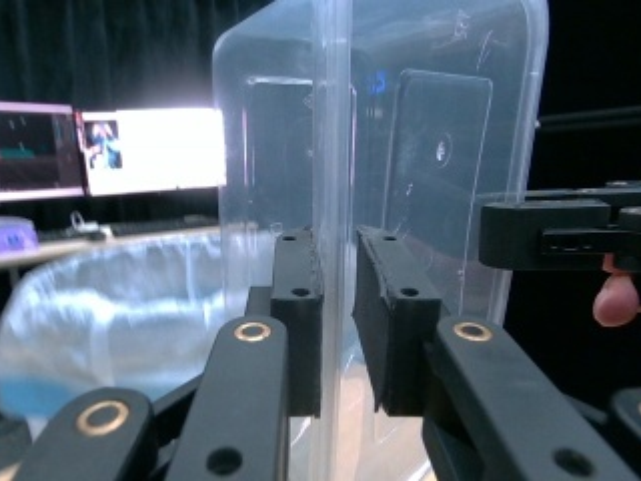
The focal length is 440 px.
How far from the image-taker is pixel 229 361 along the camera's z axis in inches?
2.59

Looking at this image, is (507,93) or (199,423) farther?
(507,93)

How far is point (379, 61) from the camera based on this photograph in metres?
0.203

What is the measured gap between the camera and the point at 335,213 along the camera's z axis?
0.101 metres

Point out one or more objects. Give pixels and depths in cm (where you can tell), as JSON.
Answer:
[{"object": "container wall", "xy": [333, 151], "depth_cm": 9.6}, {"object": "bin", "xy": [117, 309]}]

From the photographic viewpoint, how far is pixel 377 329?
0.296 ft

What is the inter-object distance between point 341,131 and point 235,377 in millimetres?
57

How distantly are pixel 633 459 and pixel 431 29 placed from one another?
18.7 cm

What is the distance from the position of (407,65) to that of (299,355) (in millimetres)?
164

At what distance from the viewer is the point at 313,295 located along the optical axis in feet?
0.280

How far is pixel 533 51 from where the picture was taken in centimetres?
19.3

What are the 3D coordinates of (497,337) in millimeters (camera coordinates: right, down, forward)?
(29, 16, 74)

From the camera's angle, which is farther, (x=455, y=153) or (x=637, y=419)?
(x=455, y=153)

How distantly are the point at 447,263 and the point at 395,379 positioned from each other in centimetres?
15.2

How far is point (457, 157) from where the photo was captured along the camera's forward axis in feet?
0.704

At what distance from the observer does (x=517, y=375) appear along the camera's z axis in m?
0.064

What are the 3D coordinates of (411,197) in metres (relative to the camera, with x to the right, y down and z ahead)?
(0.045, -0.021, 0.220)

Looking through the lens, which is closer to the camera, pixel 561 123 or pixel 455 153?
pixel 455 153
